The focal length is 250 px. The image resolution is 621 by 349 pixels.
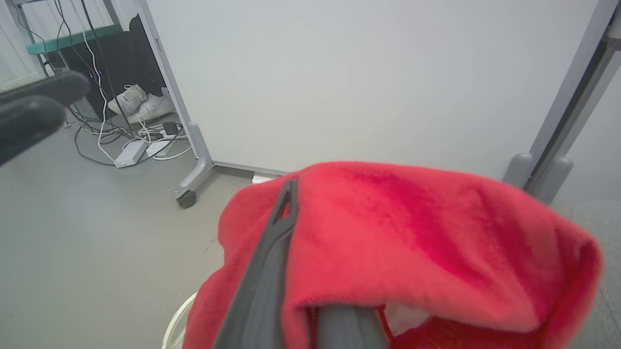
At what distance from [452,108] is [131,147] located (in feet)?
4.47

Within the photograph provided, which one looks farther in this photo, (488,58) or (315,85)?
(315,85)

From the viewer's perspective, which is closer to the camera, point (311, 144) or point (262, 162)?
point (311, 144)

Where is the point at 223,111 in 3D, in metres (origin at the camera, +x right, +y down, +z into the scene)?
(-0.276, -0.199, 0.773)

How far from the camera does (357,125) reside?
0.66 metres

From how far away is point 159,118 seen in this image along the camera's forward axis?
1.50 metres

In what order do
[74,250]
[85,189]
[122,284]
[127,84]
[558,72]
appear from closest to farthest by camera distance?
[558,72]
[122,284]
[74,250]
[85,189]
[127,84]

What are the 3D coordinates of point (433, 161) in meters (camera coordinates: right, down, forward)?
(0.320, -0.033, 0.649)

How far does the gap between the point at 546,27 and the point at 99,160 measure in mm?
1644

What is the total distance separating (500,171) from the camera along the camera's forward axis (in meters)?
0.61

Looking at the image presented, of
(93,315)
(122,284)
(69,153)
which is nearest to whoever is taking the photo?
(93,315)

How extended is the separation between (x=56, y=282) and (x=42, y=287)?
0.04 metres

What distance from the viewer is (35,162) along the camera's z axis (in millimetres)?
1205

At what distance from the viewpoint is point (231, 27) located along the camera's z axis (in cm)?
60.0

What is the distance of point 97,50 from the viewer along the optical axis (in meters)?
1.25

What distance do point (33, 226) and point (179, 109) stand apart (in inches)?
28.05

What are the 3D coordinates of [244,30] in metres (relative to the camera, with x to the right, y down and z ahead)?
(-0.162, -0.354, 0.595)

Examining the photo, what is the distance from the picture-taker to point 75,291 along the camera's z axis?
24.77 inches

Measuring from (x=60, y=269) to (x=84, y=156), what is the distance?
762 millimetres

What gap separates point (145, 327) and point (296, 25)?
0.78 m

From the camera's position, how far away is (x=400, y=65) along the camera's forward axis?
0.54 m

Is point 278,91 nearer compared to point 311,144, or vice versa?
point 278,91

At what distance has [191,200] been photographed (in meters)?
0.86
